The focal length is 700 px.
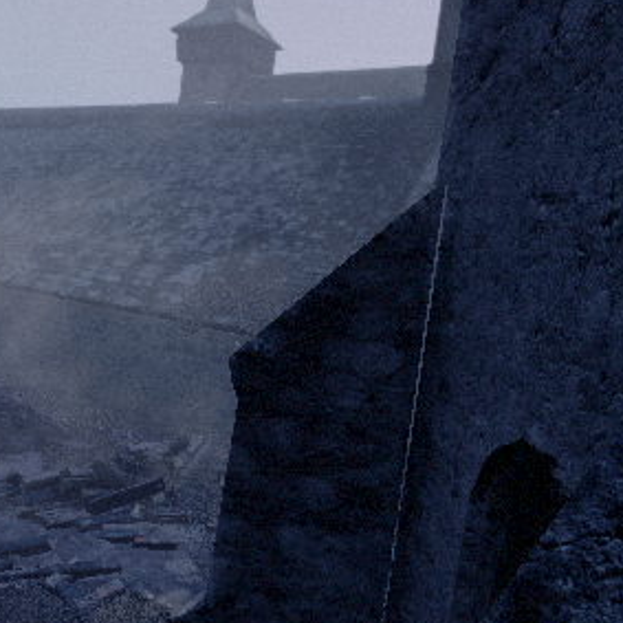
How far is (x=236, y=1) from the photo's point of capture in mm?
37873

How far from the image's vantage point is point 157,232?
1907 cm

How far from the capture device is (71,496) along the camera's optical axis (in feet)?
37.2

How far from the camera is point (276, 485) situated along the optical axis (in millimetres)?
4429

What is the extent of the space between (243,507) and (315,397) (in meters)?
0.89

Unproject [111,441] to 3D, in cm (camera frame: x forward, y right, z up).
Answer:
(1483, -438, -284)

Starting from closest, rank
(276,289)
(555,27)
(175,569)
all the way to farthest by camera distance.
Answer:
(555,27)
(175,569)
(276,289)

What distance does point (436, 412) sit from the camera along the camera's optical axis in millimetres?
4112

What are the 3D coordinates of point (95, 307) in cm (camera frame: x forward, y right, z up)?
(1789, -564, 9)

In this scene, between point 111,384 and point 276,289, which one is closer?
point 276,289

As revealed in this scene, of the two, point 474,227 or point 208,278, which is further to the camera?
point 208,278

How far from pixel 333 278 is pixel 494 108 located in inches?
49.5

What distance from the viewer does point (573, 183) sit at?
9.66ft

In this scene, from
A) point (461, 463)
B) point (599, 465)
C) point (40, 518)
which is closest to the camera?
point (599, 465)

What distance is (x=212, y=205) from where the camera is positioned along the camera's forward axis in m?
19.2

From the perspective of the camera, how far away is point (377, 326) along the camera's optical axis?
4.25 metres

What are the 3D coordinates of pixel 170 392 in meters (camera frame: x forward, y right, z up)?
(16.66, -3.44, -1.99)

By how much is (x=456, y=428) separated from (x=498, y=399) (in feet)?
1.64

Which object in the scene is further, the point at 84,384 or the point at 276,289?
the point at 84,384

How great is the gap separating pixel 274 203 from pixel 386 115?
14.1ft

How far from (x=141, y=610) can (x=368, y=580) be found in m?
4.84

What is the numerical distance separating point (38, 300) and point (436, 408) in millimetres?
17029

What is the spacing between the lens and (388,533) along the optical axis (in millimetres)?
4320
